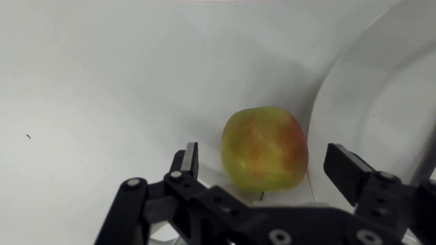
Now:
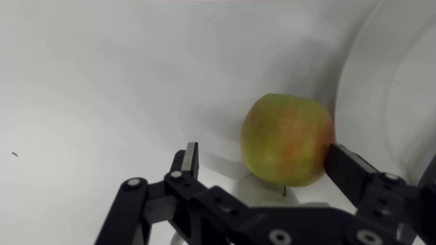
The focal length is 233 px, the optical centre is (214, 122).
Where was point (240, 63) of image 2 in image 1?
[228, 77]
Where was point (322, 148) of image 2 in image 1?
[285, 162]
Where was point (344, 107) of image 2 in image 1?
[322, 128]
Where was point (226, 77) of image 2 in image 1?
[215, 89]
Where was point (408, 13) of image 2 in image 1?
[387, 45]
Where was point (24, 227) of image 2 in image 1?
[22, 207]
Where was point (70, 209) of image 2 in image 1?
[63, 196]
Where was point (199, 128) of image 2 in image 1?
[186, 134]
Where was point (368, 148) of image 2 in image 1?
hidden
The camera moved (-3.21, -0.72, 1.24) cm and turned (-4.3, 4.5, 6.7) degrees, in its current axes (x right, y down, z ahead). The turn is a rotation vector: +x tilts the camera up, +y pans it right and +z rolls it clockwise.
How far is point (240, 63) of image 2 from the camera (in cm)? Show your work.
Same point in image 1: (228, 77)
Lens distortion: small
Without the rotation = (228, 77) rotated by (4.3, -4.5, -6.7) degrees = (203, 58)
Parallax in x = 203 − 240 = -37 px
Pixels from centre = 203 − 214 = -11 px
Depth = (focal length × move right − pixels from centre × move ahead) / parallax = (233 × (-3.21) − (-11) × 1.24) / (-37) = (-747.93 − (-13.64)) / (-37) = -734.29 / (-37) = 19.8 cm
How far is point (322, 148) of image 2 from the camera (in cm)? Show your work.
Same point in image 1: (285, 162)
Lens distortion: small
Without the rotation = (285, 162) rotated by (4.3, -4.5, -6.7) degrees = (268, 136)
Parallax in x = 268 − 322 = -54 px
Pixels from centre = 268 − 214 = 54 px
Depth = (focal length × move right − pixels from centre × move ahead) / parallax = (233 × (-3.21) − 54 × 1.24) / (-54) = (-747.93 − 66.96) / (-54) = -814.89 / (-54) = 15.1 cm
